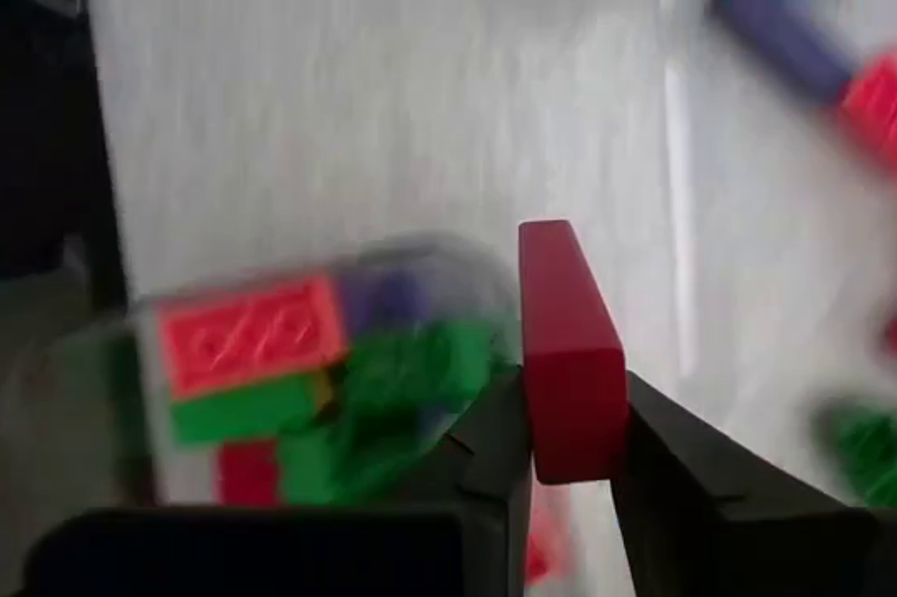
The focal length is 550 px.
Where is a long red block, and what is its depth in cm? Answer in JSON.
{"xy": [571, 349], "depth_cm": 8.1}
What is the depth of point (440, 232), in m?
0.27
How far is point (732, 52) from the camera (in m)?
0.27
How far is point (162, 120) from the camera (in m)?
0.26
